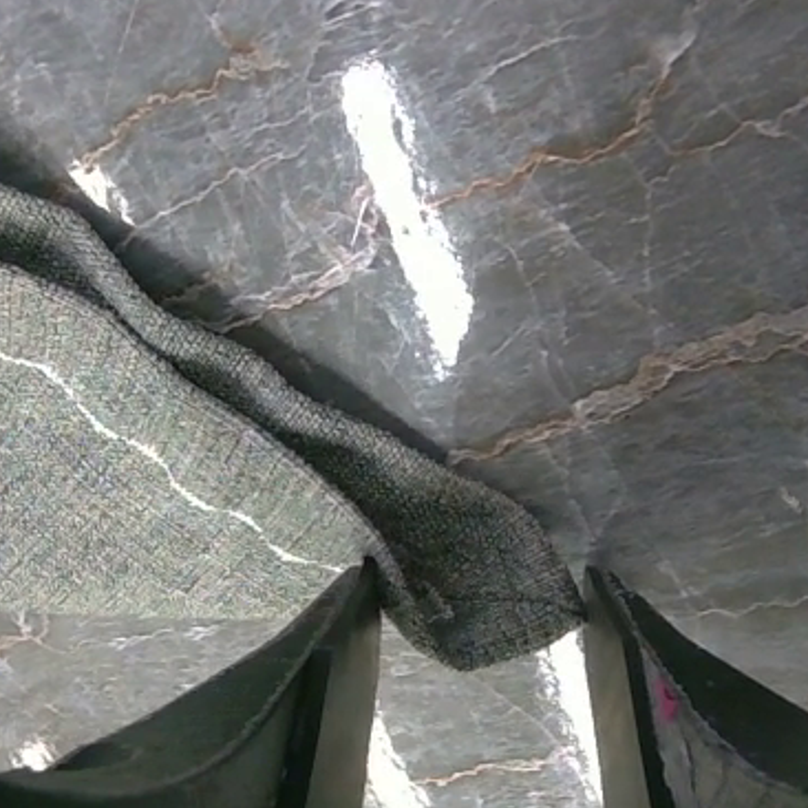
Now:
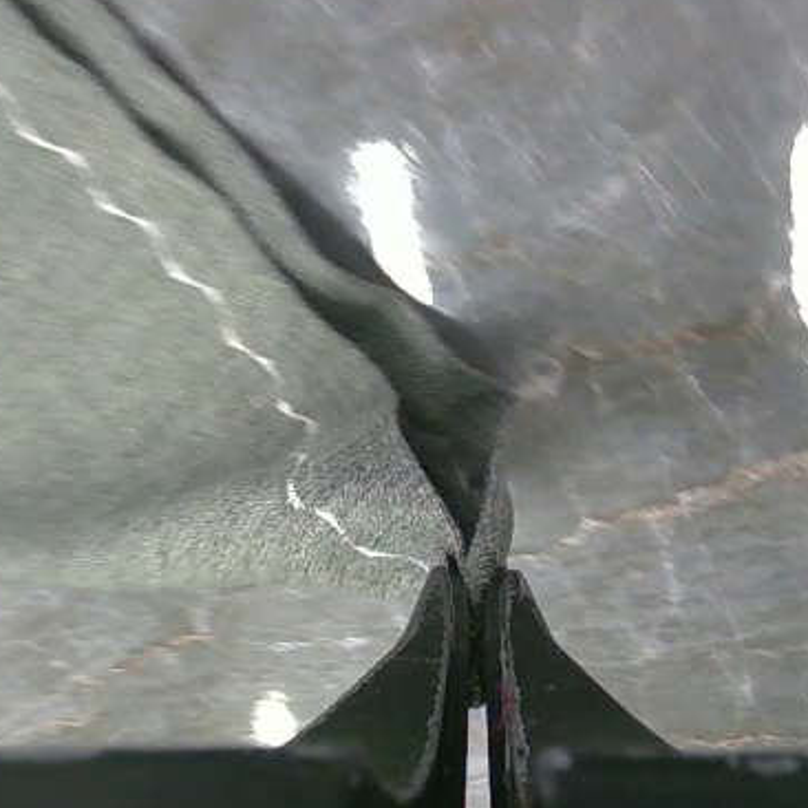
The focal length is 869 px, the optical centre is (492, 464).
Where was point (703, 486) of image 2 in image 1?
[603, 389]
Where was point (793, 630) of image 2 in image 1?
[759, 579]
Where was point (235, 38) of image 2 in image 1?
out of view
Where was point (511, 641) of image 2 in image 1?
on the gripper
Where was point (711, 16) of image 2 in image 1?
out of view
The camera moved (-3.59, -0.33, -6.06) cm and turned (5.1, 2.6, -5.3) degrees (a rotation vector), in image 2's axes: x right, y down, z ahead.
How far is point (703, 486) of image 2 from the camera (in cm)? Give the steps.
In image 1: (603, 389)
Lens distortion: small
Corrected for the turn = (603, 389) rotated by (-5.1, -2.6, 5.3) degrees = (566, 475)
Shift in x = 566 - 703 = -137 px
Pixels from centre = 566 - 492 = 74 px
Depth = (focal length × move right - pixels from centre × move ahead) / shift = (869 × (-3.59) - 74 × (-6.06)) / (-137) = (-3119.71 - (-448.44)) / (-137) = -2671.27 / (-137) = 19.5 cm
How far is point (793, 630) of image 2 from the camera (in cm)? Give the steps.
In image 1: (759, 579)
Lens distortion: small
Corrected for the turn = (759, 579) rotated by (-5.1, -2.6, 5.3) degrees = (705, 679)
Shift in x = 705 - 793 = -88 px
Pixels from centre = 705 - 492 = 213 px
Depth = (focal length × move right - pixels from centre × move ahead) / shift = (869 × (-3.59) - 213 × (-6.06)) / (-88) = (-3119.71 - (-1290.78)) / (-88) = -1828.93 / (-88) = 20.8 cm
